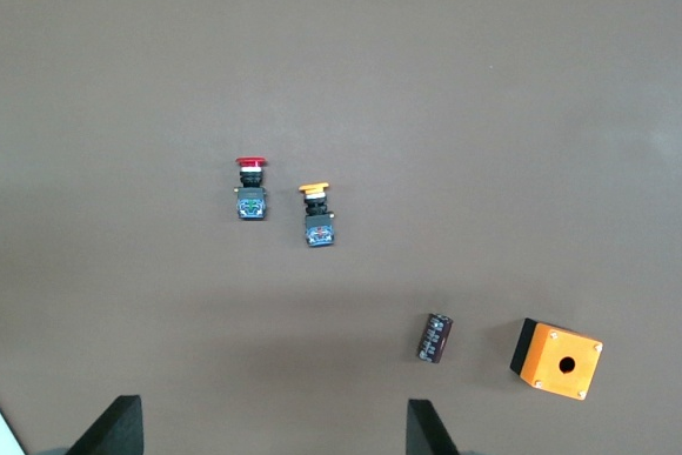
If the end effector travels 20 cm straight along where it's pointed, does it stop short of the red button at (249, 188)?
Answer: Yep.
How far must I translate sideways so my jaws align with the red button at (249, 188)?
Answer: Left: 60 mm.
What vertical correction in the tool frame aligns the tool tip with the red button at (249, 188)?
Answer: Up: 83 mm.
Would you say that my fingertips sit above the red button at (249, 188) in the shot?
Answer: Nope.
